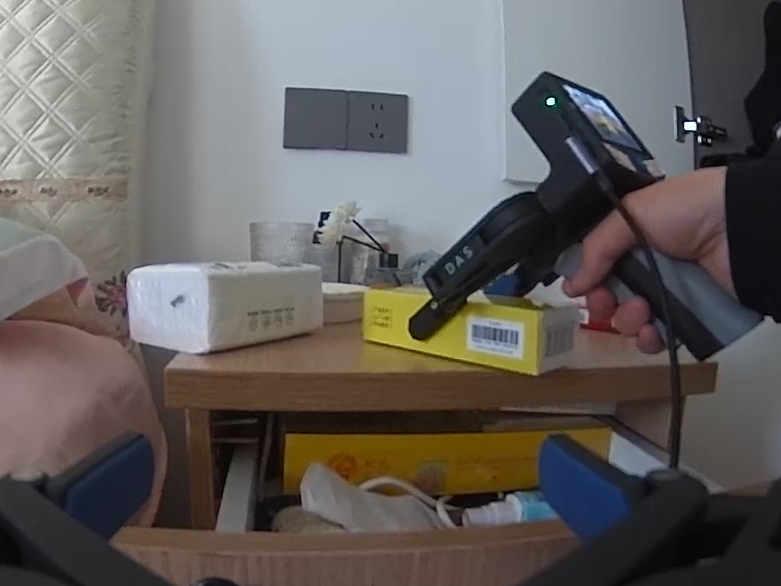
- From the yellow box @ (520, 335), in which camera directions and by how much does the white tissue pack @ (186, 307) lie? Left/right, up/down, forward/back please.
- left: 21.6 cm, up: 1.7 cm, forward: 3.3 cm
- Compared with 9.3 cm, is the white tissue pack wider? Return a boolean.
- false
